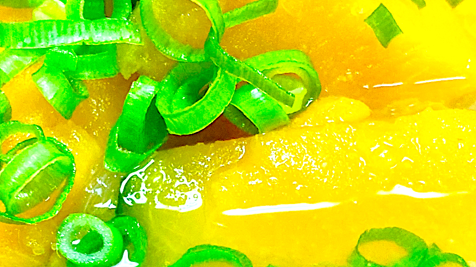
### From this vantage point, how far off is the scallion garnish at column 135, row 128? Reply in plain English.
Depth: 169 mm.

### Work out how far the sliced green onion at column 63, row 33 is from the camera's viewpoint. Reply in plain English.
The depth is 170 mm.

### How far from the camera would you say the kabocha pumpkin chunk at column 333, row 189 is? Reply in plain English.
The camera is 166 mm from the kabocha pumpkin chunk at column 333, row 189.

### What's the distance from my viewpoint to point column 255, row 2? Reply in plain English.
Maybe 173 mm.

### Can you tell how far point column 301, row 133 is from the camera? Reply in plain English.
Roughly 169 mm.

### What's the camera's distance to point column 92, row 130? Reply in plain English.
Somewhere near 174 mm.

